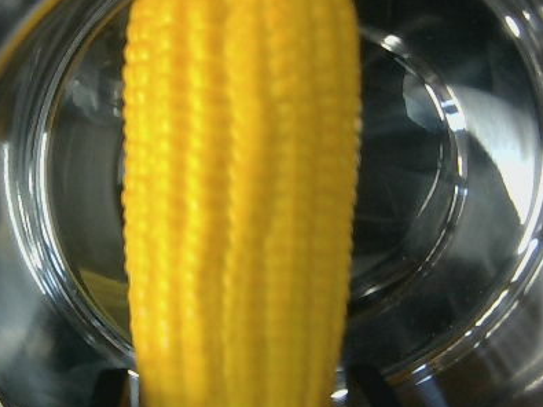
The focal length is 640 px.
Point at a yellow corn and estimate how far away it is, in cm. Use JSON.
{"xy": [242, 72], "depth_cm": 13.1}
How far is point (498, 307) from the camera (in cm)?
24.9
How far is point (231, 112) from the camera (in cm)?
13.1
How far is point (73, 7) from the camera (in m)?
0.157
